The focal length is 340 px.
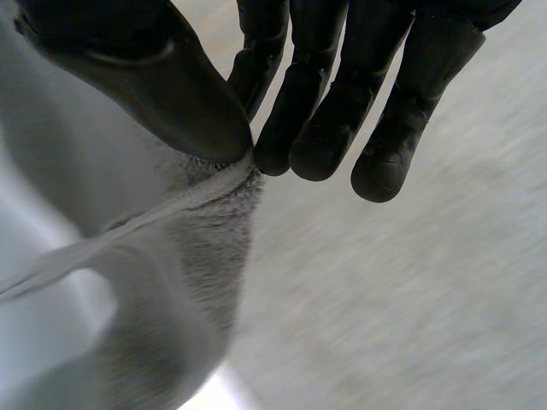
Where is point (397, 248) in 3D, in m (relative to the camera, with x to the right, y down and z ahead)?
(0.213, 0.078, 0.563)

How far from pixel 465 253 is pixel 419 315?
4.89 inches

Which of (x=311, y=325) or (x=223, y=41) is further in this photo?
(x=223, y=41)

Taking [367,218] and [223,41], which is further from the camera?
[223,41]

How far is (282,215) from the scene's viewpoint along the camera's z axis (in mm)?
624

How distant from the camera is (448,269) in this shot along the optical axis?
53.8 centimetres

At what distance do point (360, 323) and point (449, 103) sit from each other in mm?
405

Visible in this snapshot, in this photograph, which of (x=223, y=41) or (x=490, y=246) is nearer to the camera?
(x=490, y=246)

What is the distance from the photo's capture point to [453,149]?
0.563 meters

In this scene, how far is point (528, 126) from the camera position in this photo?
1.766 feet

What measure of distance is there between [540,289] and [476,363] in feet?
0.480

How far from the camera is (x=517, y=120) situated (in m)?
0.544

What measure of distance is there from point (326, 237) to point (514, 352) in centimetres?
32.6

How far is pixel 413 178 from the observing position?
1.881ft

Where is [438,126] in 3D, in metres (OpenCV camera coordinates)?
(0.287, -0.129, 0.575)

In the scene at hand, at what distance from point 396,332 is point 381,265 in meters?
0.110

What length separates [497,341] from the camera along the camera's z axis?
1.660ft

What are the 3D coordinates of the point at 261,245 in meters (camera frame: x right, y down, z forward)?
(-0.016, 0.080, 0.626)

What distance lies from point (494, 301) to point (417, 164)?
9.67 inches

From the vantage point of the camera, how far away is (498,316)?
0.510 metres

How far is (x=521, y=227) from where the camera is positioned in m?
0.519
